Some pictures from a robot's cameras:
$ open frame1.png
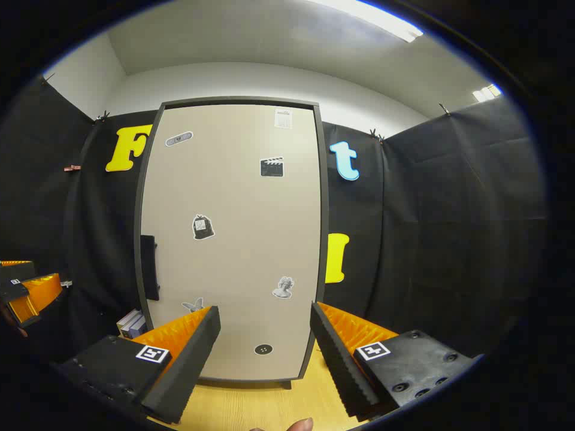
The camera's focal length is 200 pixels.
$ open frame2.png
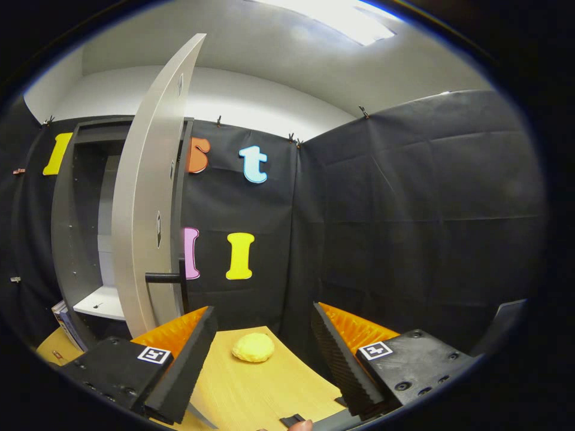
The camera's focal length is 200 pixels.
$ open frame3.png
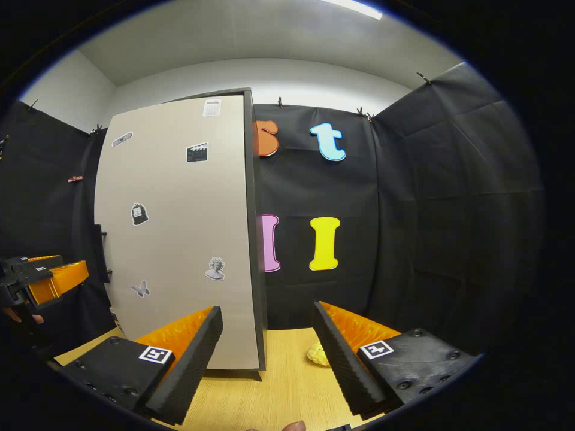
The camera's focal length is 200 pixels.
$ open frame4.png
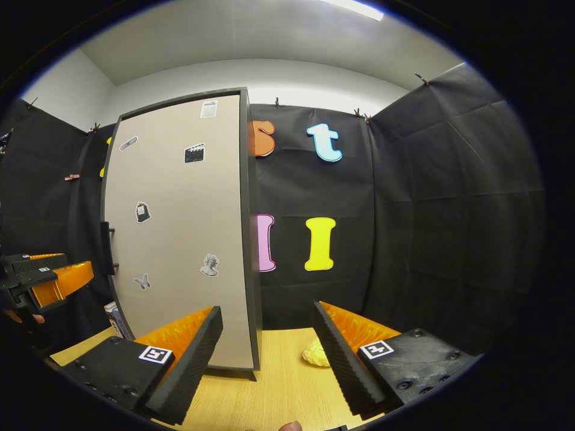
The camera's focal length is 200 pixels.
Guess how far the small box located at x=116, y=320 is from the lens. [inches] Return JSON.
{"answer_in": 12.8}
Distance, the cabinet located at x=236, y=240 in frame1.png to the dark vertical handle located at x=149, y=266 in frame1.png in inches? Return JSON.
{"answer_in": 6.5}
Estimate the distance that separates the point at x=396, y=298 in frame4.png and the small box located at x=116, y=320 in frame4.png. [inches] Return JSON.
{"answer_in": 40.5}
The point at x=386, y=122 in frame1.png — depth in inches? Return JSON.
{"answer_in": 57.7}
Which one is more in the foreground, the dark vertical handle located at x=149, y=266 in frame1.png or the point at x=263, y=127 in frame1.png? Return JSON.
{"answer": "dark vertical handle located at x=149, y=266 in frame1.png"}
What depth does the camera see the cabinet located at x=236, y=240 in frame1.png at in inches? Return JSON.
{"answer_in": 11.8}
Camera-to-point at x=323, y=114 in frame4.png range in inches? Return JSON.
{"answer_in": 36.0}
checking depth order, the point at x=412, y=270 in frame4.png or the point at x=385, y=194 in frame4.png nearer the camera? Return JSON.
{"answer": "point at x=412, y=270 in frame4.png"}
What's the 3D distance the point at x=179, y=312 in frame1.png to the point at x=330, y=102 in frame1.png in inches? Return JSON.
{"answer_in": 64.8}
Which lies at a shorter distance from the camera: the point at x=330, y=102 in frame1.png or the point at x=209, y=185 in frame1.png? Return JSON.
{"answer": "point at x=209, y=185 in frame1.png"}
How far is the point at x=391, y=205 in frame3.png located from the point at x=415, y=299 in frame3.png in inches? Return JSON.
{"answer_in": 18.5}
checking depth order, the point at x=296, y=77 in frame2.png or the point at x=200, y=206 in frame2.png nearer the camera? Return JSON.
{"answer": "point at x=200, y=206 in frame2.png"}
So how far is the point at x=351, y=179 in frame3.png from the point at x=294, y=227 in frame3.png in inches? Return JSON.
{"answer_in": 14.9}
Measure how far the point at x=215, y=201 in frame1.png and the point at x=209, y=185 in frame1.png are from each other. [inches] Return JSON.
{"answer_in": 1.3}
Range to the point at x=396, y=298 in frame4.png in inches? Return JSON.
{"answer_in": 25.2}
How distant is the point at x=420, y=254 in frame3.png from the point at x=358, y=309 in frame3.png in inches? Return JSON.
{"answer_in": 18.4}
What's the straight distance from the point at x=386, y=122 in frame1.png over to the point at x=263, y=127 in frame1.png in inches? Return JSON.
{"answer_in": 67.9}
